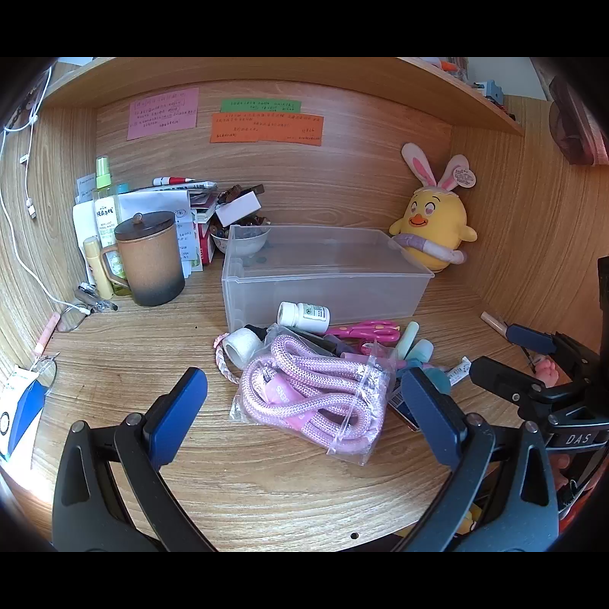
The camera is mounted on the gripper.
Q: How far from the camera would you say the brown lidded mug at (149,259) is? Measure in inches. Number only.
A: 9.5
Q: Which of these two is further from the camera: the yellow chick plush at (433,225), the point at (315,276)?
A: yellow chick plush at (433,225)
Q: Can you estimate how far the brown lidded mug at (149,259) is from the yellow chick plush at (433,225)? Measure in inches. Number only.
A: 18.3
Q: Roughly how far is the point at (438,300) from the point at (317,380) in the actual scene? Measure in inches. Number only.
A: 12.1
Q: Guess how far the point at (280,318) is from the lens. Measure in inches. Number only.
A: 9.2
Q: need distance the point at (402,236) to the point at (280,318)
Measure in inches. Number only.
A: 12.3
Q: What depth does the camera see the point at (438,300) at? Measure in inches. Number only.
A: 14.3
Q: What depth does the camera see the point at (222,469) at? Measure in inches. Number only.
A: 5.5
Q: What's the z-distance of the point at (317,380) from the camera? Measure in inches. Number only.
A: 6.5
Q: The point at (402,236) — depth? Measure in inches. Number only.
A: 16.2
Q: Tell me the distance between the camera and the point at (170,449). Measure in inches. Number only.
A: 2.5
